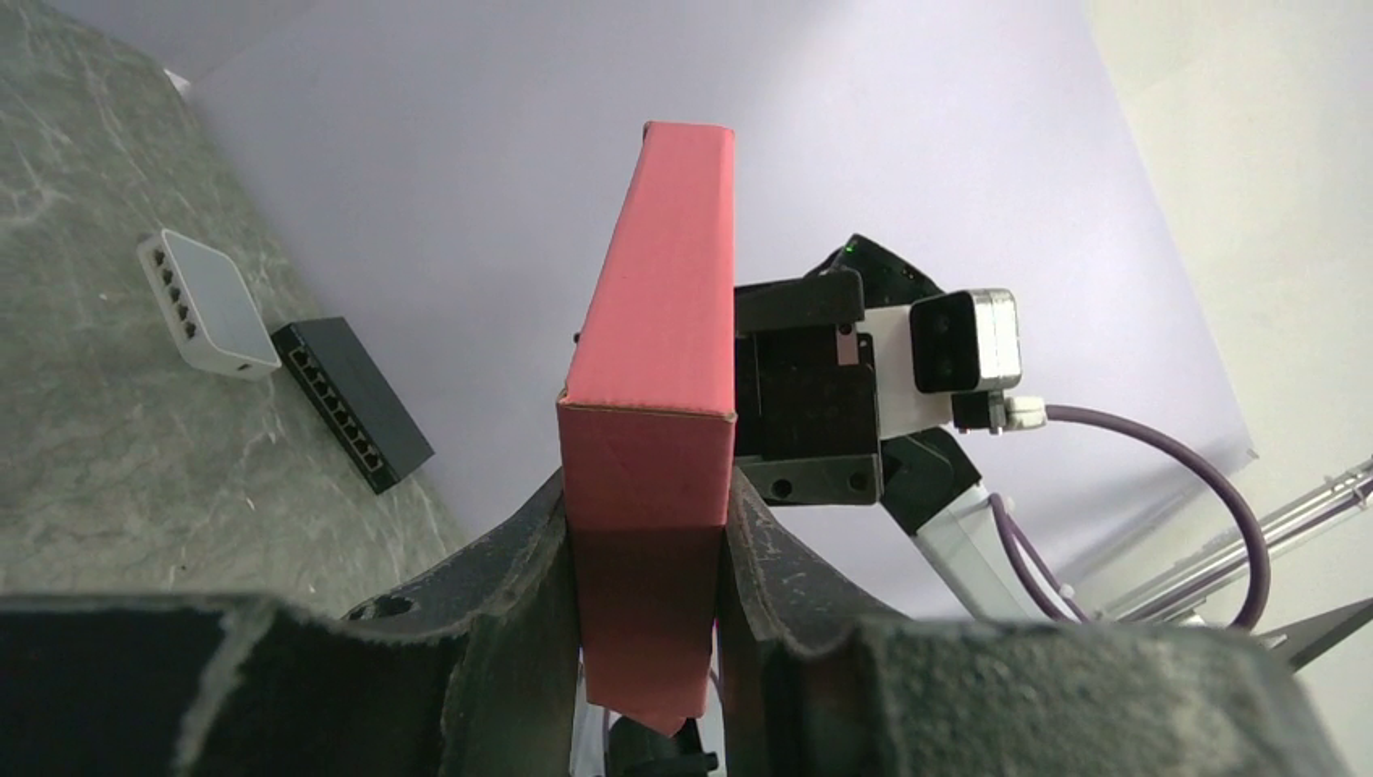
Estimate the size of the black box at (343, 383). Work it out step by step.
Real size ≈ 15.7 cm
Edges: (299, 321), (407, 473)
Apparent size = sqrt((407 - 299)^2 + (473 - 321)^2) = 186 px
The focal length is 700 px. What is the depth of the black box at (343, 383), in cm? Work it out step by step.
Distance = focal length * real size / apparent size = 700 * 15.7 / 186 = 59.1 cm
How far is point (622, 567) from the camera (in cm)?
11.6
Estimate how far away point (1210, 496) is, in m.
0.868
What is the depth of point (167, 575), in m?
0.359
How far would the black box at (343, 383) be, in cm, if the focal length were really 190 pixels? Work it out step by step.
Distance = focal length * real size / apparent size = 190 * 15.7 / 186 = 16.0 cm
